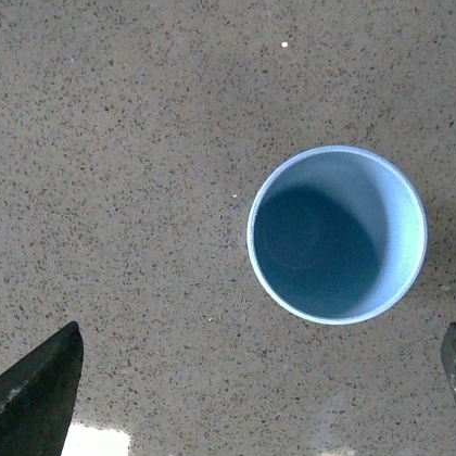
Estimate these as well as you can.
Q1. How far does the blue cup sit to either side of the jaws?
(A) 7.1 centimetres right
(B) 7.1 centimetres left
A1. (A) 7.1 centimetres right

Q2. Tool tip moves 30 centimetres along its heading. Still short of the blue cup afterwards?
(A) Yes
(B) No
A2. (B) No

